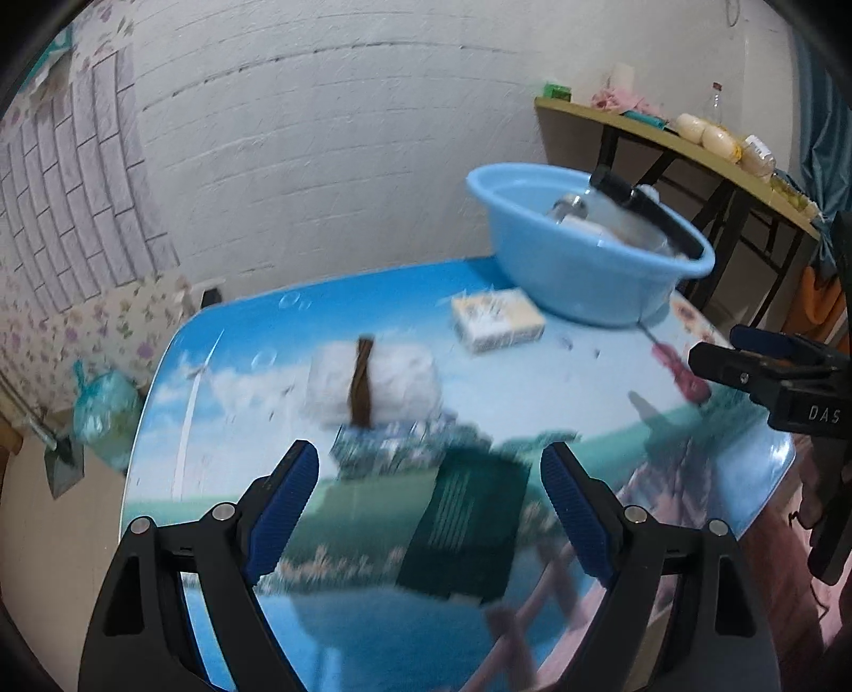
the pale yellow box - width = 6.8 centimeters.
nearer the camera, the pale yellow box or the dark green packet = The dark green packet.
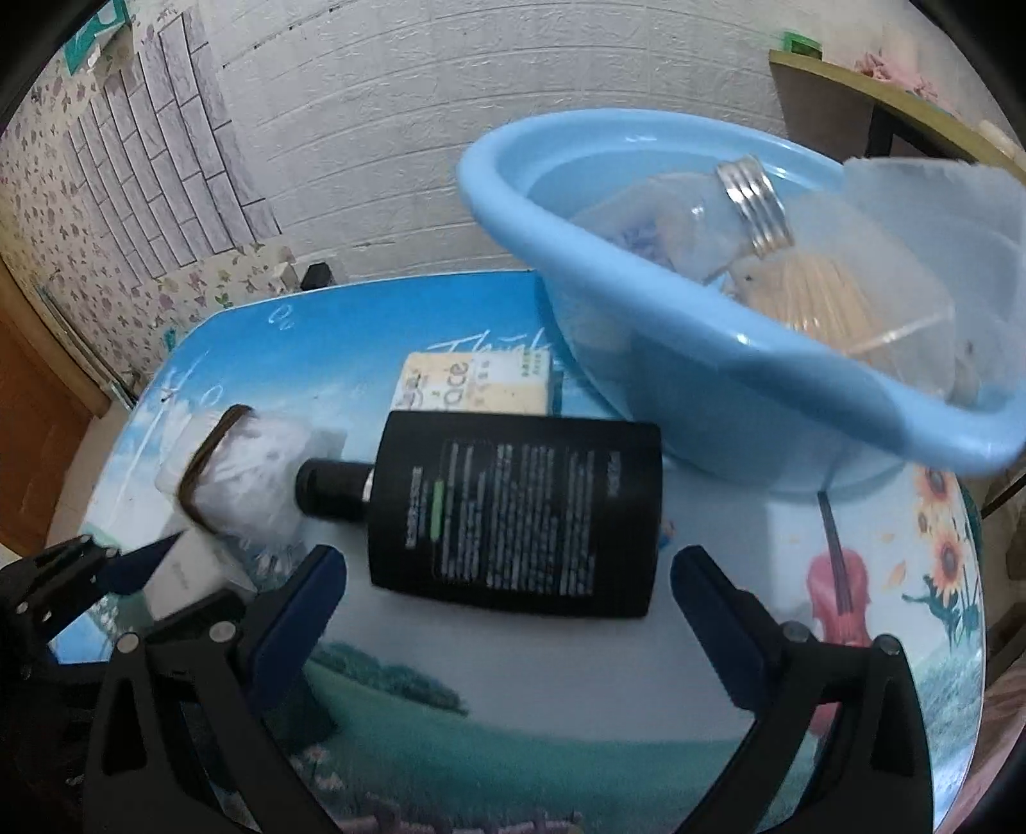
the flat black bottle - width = 5.9 centimeters.
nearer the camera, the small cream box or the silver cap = The silver cap.
